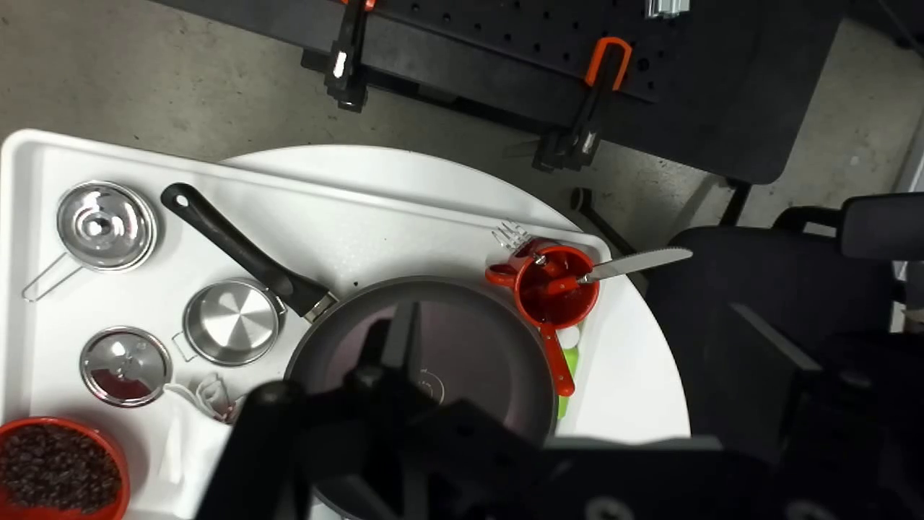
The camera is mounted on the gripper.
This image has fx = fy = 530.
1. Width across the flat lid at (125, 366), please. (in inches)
About 3.8 inches, judging by the image.
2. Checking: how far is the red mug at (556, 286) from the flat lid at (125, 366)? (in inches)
Close to 19.4 inches.
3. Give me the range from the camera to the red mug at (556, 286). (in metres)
0.575 metres from the camera.
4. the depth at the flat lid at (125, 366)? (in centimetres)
I'd estimate 60.0 centimetres.
